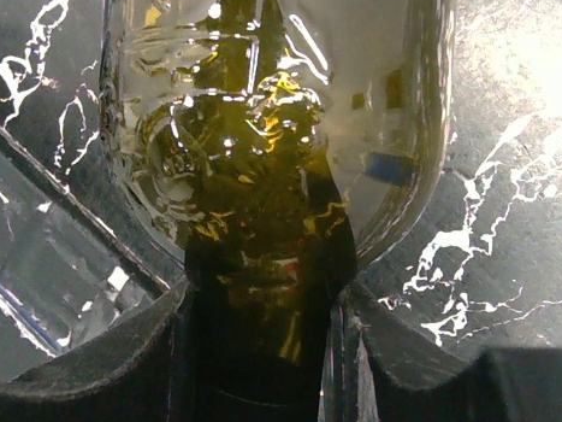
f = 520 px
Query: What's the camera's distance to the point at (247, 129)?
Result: 3.6 inches
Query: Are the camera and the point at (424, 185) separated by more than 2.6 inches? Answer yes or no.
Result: yes
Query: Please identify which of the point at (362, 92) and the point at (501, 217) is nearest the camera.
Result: the point at (362, 92)
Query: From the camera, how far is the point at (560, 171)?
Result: 7.6 inches
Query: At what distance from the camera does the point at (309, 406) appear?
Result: 4.4 inches
